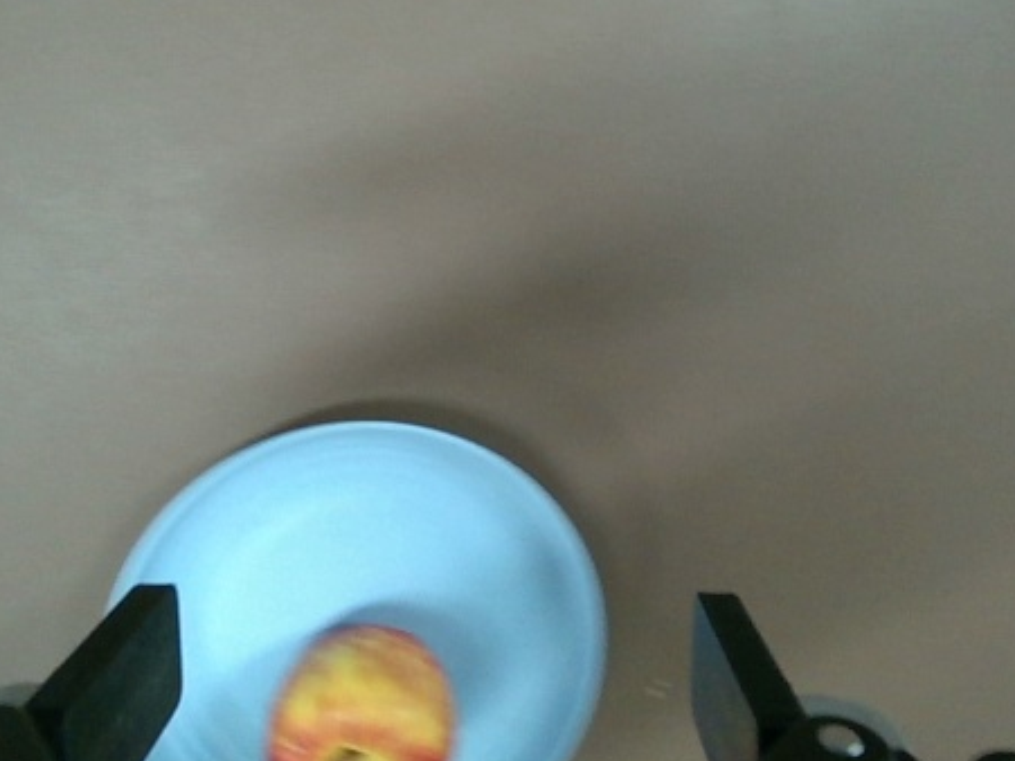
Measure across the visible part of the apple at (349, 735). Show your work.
Actual size: about 6.7 cm
Endpoints: (271, 735), (451, 735)
Size in the image = 451 - 271 = 180 px
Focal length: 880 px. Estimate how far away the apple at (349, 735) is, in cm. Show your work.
Distance from the camera = focal length * actual size / size in the image = 880 * 6.7 / 180 = 32.8 cm
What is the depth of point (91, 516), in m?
0.35
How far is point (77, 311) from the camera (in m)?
0.34
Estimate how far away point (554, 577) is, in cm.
37.6
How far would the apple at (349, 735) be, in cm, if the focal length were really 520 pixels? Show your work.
Distance from the camera = focal length * actual size / size in the image = 520 * 6.7 / 180 = 19.4 cm
